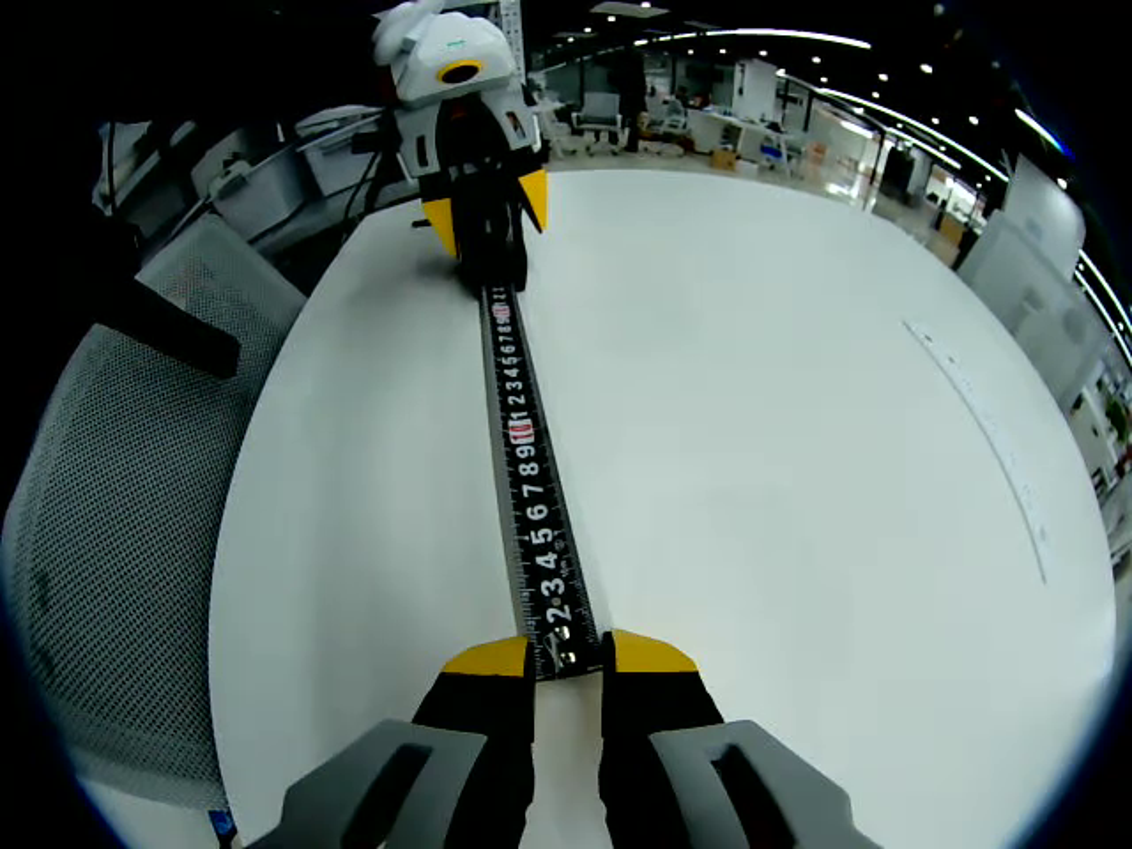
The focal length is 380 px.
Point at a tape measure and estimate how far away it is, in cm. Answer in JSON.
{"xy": [549, 582], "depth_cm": 12.6}
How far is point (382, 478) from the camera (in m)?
0.17
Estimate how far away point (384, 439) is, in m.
0.18
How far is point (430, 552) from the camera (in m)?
0.15
